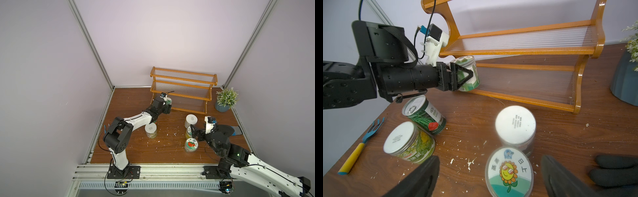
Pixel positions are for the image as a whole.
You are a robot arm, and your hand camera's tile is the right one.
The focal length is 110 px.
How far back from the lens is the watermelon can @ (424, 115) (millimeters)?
about 338 mm
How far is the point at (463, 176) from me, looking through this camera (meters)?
about 0.288 m
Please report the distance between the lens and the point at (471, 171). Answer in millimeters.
about 291 mm
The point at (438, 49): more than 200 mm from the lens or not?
yes
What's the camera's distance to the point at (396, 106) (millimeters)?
about 564 mm
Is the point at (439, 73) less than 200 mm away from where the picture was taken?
no
